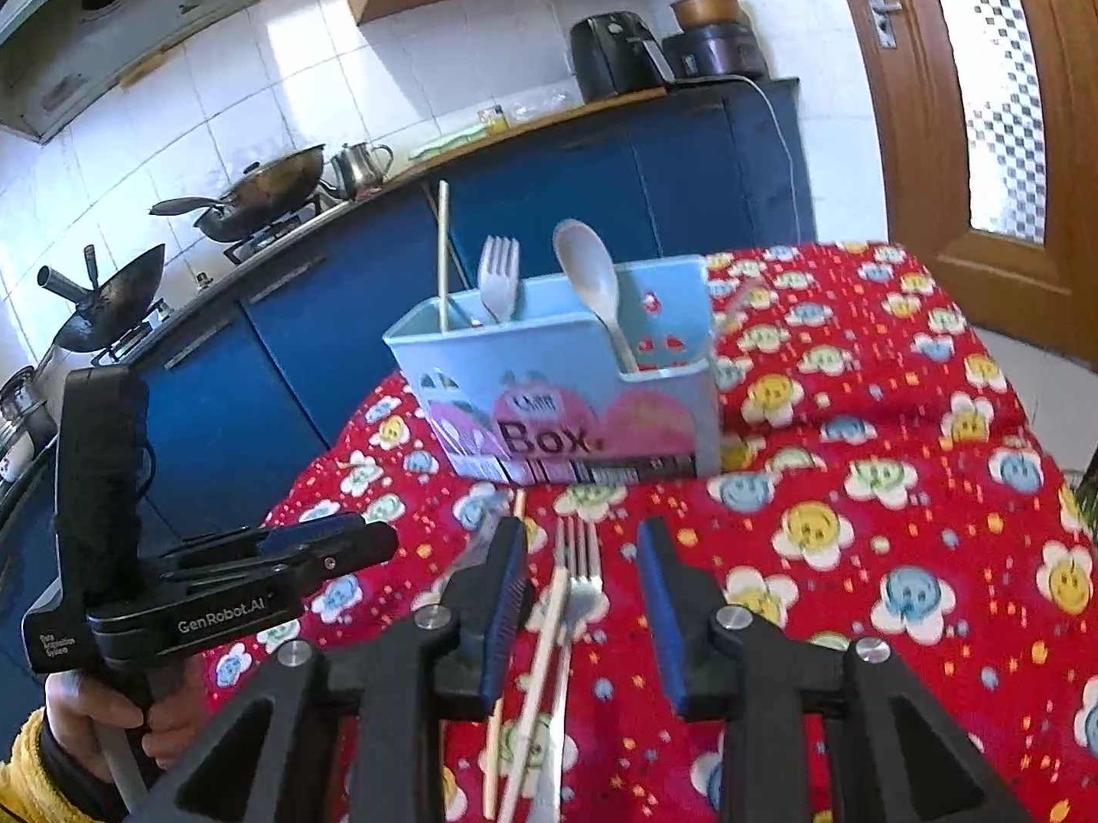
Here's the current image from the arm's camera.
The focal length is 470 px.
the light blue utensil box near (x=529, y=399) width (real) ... 127mm
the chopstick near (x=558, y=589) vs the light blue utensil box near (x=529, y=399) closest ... the chopstick
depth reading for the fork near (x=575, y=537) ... 247mm
